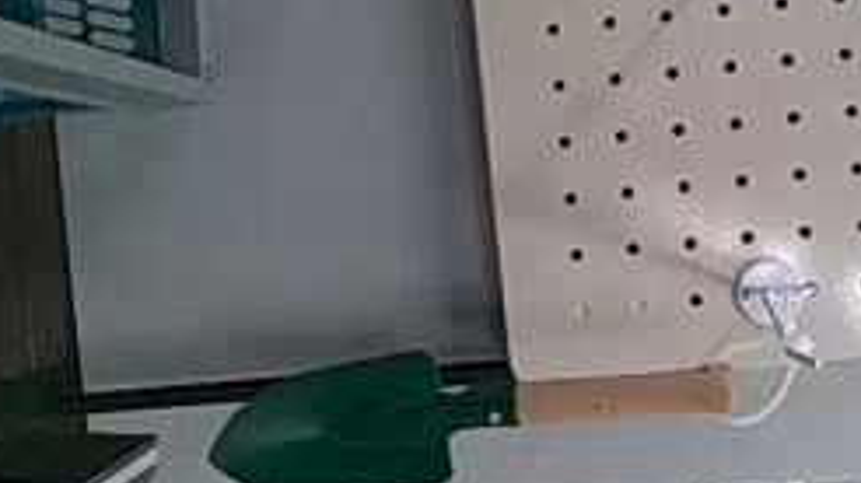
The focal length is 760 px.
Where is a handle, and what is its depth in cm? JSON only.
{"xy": [677, 393], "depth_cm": 29.5}
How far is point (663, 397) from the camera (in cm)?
29.4
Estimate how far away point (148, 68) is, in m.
0.28
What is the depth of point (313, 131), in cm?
42.8
